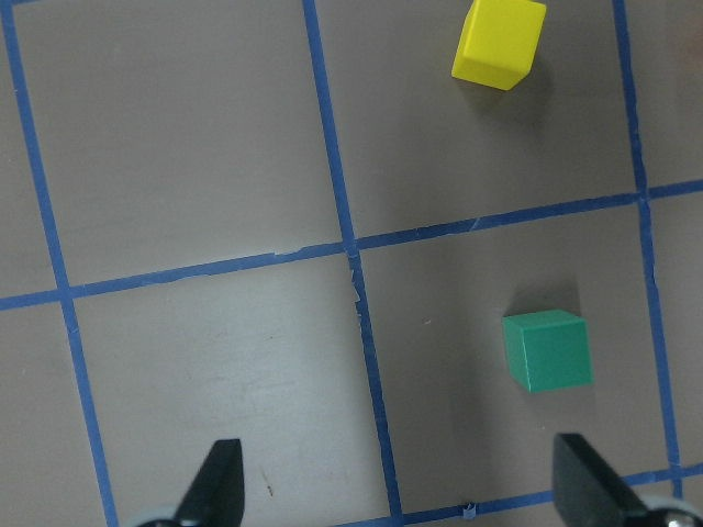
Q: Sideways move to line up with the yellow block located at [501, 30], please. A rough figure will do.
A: Should be 0.09 m right.
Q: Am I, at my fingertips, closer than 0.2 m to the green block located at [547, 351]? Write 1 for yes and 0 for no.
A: 0
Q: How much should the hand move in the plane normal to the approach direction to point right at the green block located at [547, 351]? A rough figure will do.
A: Shift 0.13 m right and 0.03 m down.
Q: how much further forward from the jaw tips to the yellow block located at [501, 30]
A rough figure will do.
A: The yellow block located at [501, 30]: 0.22 m.
